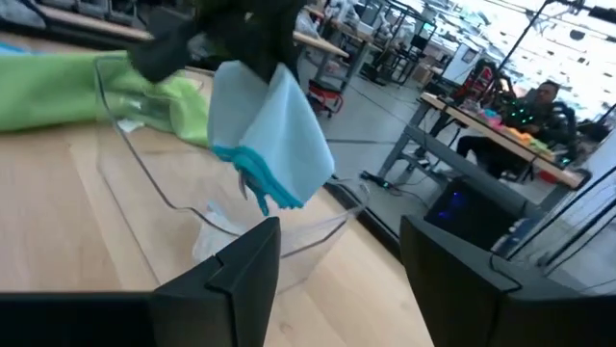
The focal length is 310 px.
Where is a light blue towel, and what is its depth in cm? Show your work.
Location: (266, 138)
Edge pixels: (220, 157), (311, 109)
Apparent size = √((311 − 220)² + (157 − 109)²) = 103 px
Actual size ≈ 8.8 cm
Distance = focal length × actual size / apparent size = 310 × 8.8 / 103 = 26.5 cm
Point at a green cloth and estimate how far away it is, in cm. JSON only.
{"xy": [48, 81], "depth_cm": 32.1}
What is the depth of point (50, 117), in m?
0.319
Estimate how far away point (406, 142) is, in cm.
271.2
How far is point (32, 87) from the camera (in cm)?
31.0
